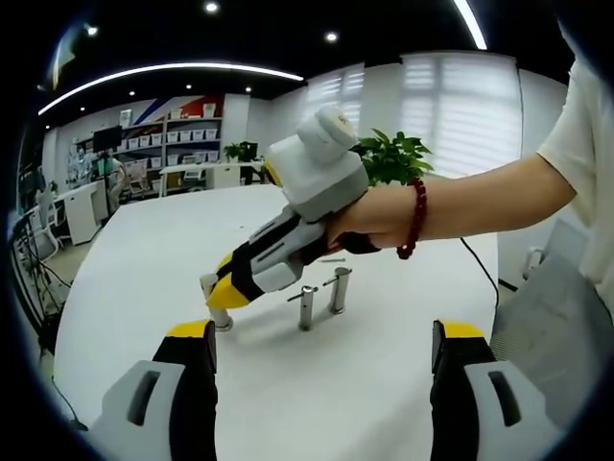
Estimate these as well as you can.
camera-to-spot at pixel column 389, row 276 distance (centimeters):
36.3
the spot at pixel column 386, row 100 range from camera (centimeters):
238.4
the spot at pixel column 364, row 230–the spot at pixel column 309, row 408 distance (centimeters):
17.3
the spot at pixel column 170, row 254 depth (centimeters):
34.4
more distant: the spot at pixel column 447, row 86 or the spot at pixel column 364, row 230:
spot at pixel column 447, row 86
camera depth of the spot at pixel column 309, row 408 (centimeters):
13.6
